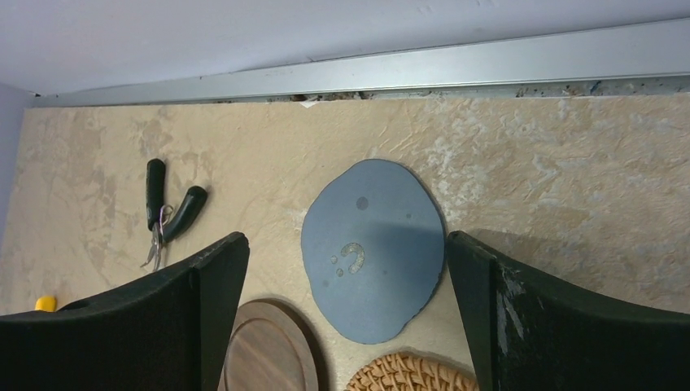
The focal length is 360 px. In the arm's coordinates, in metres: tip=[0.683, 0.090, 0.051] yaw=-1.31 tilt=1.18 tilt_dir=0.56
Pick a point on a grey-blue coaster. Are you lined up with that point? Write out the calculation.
Grey-blue coaster: pixel (372, 228)
Where the gripper would land if lowered vertically: (382, 241)
Offset right in the picture ≈ -0.005 m
Offset up in the picture ≈ 0.007 m
Picture right, in the arm's axes = (cos(yaw), sin(yaw)) = (cos(-1.31), sin(-1.31)) = (0.258, -0.966)
Picture up, in the arm's axes = (-sin(yaw), cos(yaw)) = (0.966, 0.258)
Move = offset right × picture right + offset up × picture up = -0.005 × (0.258, -0.966) + 0.007 × (0.966, 0.258) = (0.005, 0.007) m
New position = tip + move = (0.683, 0.090) + (0.005, 0.007) = (0.688, 0.097) m
Distance to move = √(0.005² + 0.007²) = 0.009 m
Lined up (within 0.02 m)? 0.009 < 0.02, so yes
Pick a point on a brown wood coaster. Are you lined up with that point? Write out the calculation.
Brown wood coaster: pixel (274, 358)
Where the gripper would land if lowered vertically: (382, 241)
Offset right in the picture ≈ -0.072 m
Offset up in the picture ≈ -0.065 m
Picture right, in the arm's axes = (cos(yaw), sin(yaw)) = (cos(-1.31), sin(-1.31)) = (0.258, -0.966)
Picture up, in the arm's axes = (-sin(yaw), cos(yaw)) = (0.966, 0.258)
Move = offset right × picture right + offset up × picture up = -0.072 × (0.258, -0.966) + (-0.065) × (0.966, 0.258) = (-0.081, 0.053) m
New position = tip + move = (0.683, 0.090) + (-0.081, 0.053) = (0.602, 0.143) m
Distance to move = √((-0.081)² + 0.053²) = 0.097 m
Lined up (within 0.02 m)? 0.097 ≥ 0.02, so no
